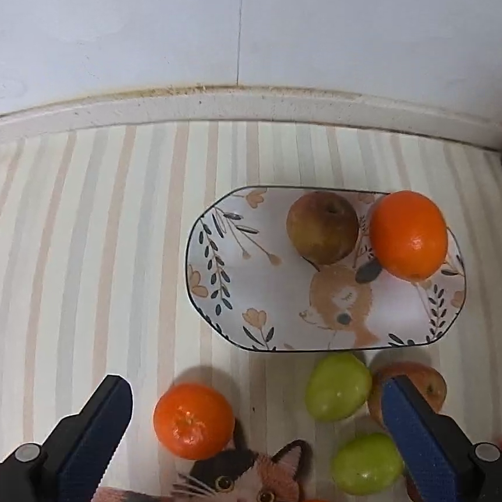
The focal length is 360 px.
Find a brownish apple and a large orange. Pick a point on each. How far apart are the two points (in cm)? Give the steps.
Brownish apple: pixel (322, 227), depth ≈ 28.8 cm
Large orange: pixel (408, 234), depth ≈ 27.9 cm
Difference across the image ≈ 7.3 cm
Depth difference = 28.8 − 27.9 = 0.9 cm
Distance = √(difference across the image² + depth difference²) = √(7.3² + 0.9²) = 7.4 cm
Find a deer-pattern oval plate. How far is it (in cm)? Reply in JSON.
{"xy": [270, 315], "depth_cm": 31.6}
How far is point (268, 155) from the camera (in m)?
0.38
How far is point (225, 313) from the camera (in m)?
0.31
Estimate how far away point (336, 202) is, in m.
0.29
